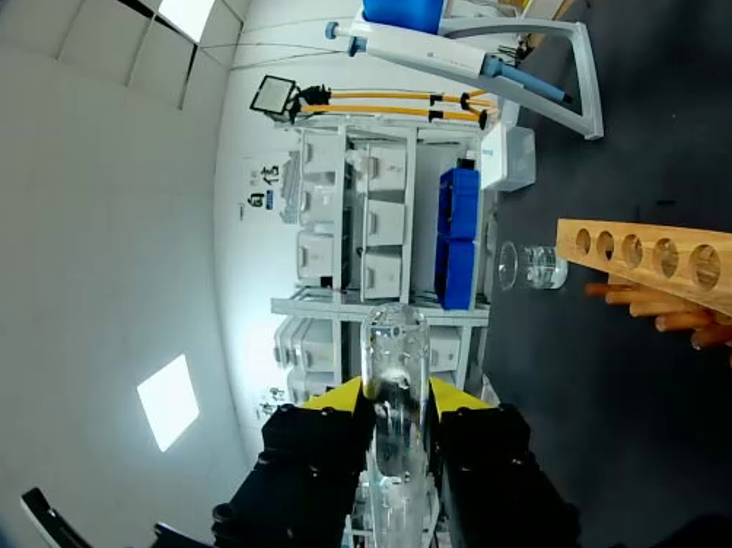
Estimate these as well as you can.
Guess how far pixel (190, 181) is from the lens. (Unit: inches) Pixel (190, 181) is at a depth of 83.5 in.
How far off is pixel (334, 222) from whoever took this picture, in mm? Along the camera's viewing axis, pixel (334, 222) is 1835 mm out.
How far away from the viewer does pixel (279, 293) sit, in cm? Along the camera's viewing axis, pixel (279, 293) is 255.6 cm out.
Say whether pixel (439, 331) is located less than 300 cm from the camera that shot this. yes
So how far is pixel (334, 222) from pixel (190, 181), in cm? A straight line from pixel (334, 222) to pixel (190, 181) would be 134.8 cm long.
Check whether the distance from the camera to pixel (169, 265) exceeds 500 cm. no
